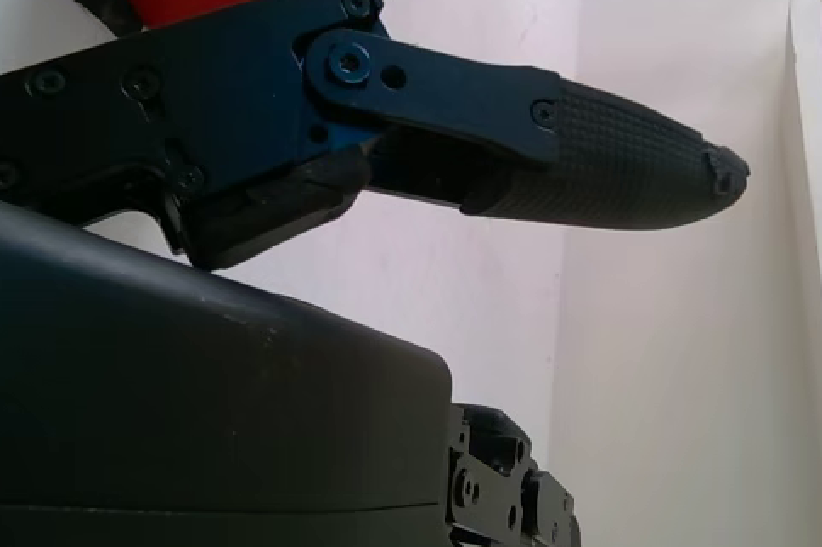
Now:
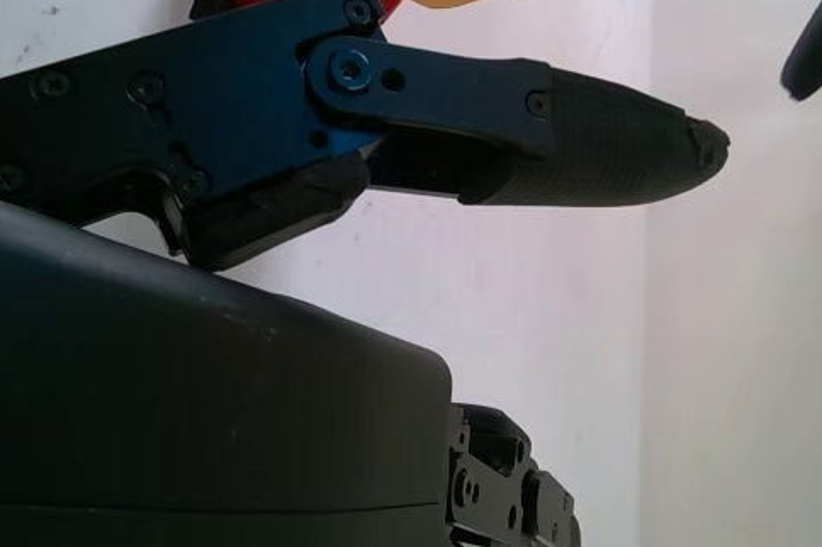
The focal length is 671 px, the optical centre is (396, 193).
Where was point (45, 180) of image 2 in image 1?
on the gripper
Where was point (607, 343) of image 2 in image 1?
[519, 326]
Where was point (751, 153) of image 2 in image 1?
hidden
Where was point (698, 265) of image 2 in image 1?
[614, 251]
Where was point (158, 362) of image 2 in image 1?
on the gripper
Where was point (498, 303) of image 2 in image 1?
[404, 287]
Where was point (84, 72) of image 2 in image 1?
on the gripper
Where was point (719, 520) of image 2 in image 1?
[621, 495]
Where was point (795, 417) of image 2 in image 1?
[696, 396]
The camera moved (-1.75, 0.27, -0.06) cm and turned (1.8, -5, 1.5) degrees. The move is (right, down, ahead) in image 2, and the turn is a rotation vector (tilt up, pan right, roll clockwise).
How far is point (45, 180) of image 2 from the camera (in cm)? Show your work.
Same point in image 1: it moves with the camera, so can't triangulate
Depth by eye: about 7.4 cm
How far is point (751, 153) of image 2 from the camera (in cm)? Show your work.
Same point in image 1: hidden, so can't triangulate
Depth by eye: about 74.3 cm
